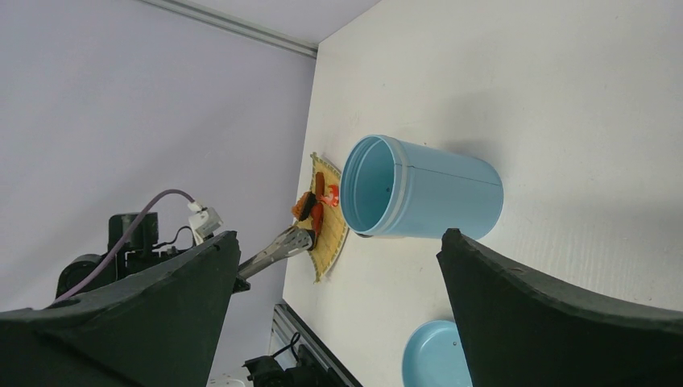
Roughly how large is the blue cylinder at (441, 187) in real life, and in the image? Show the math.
Actual span ~ 18.3 cm
Edges: (340, 184), (502, 189)
Span in the image = sqrt((502 - 340)**2 + (189 - 184)**2) = 162 px
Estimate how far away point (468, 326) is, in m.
0.118
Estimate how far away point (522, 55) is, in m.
0.389
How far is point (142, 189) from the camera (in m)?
0.816
